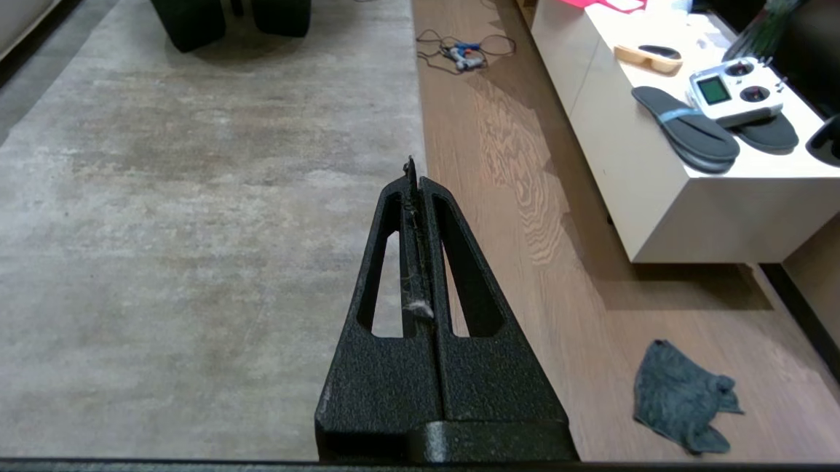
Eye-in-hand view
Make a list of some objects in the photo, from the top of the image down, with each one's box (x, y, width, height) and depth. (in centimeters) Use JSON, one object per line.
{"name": "black cable", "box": [416, 28, 100, 48], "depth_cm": 197.7}
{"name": "white remote controller", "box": [689, 57, 97, 71], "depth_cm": 98.8}
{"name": "black shoe insole", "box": [632, 87, 108, 86], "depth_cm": 92.6}
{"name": "black shoe insole", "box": [729, 113, 70, 40], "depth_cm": 96.2}
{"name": "dark gray cloth", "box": [634, 340, 109, 114], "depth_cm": 101.3}

